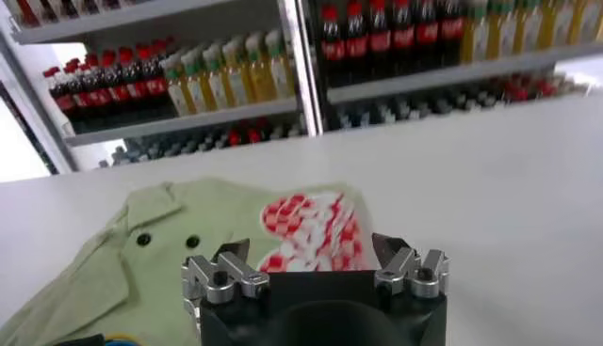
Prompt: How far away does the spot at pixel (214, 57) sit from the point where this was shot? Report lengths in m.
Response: 0.933 metres

